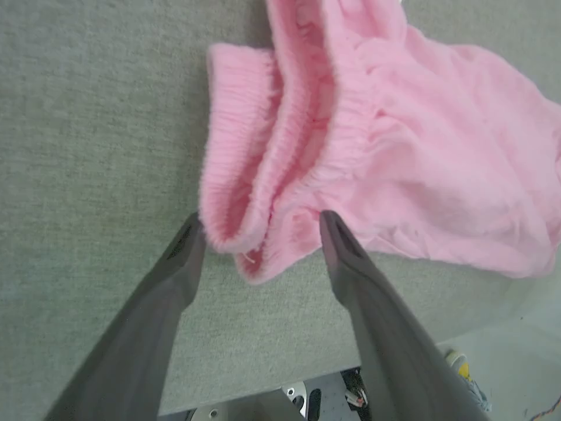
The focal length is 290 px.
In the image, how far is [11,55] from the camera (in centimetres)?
8.1

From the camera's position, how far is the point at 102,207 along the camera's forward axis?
4.13 inches

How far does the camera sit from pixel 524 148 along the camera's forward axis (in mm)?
237

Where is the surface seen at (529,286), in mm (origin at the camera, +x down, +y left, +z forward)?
(76, -251, 303)

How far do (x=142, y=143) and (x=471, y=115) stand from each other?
18.9 centimetres

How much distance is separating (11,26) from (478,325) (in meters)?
0.364

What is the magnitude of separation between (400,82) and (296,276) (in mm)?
114

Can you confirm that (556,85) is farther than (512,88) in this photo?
Yes

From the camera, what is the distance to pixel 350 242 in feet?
0.310

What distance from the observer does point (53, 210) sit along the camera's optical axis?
97mm

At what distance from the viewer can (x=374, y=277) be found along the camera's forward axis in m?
0.080

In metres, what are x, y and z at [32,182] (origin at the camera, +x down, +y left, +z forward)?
(-0.010, 0.088, 0.091)

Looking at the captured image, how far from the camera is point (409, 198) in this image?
16.0 centimetres

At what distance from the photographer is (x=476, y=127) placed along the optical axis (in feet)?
0.603

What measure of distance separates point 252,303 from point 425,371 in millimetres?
102

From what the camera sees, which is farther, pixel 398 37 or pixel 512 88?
pixel 512 88

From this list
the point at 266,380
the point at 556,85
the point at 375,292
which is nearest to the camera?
the point at 375,292

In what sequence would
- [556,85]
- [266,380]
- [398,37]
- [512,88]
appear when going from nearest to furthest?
[398,37], [266,380], [512,88], [556,85]

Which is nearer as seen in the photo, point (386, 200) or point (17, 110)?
point (17, 110)

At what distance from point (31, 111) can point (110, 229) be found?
50mm

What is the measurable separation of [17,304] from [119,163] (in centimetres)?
6.7

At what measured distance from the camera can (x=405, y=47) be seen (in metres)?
0.158

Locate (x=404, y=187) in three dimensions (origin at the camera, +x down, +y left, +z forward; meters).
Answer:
(-0.012, -0.064, 0.154)
